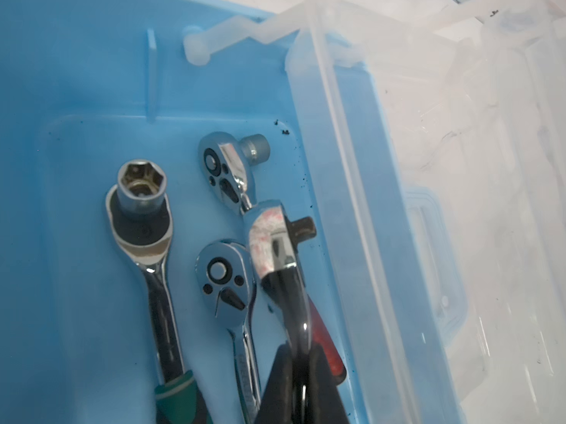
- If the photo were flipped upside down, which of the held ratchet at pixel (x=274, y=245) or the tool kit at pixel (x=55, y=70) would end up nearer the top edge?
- The held ratchet.
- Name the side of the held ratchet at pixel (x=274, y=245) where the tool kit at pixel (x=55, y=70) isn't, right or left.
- Right.
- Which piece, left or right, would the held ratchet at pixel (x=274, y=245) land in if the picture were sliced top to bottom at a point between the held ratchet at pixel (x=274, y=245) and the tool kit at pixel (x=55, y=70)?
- Right.
